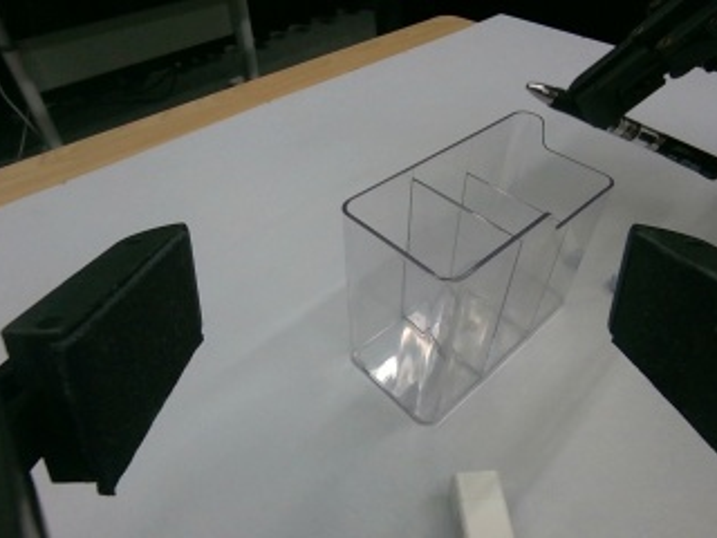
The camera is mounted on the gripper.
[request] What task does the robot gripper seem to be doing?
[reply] Possibly approaching the clear container to grasp it
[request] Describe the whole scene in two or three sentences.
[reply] A clear plastic container with internal dividers stands on a white tabletop with a wooden edge, between two dark gripper jaws. Part of a white object shows at the bottom of the view, and a black mechanical arm with a metallic tip reaches in at the upper right. The background beyond the table is dark.
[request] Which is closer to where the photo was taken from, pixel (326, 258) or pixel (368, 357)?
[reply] pixel (368, 357)
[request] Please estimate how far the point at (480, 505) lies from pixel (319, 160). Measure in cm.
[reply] 29.7 cm
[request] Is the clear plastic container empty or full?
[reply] Empty
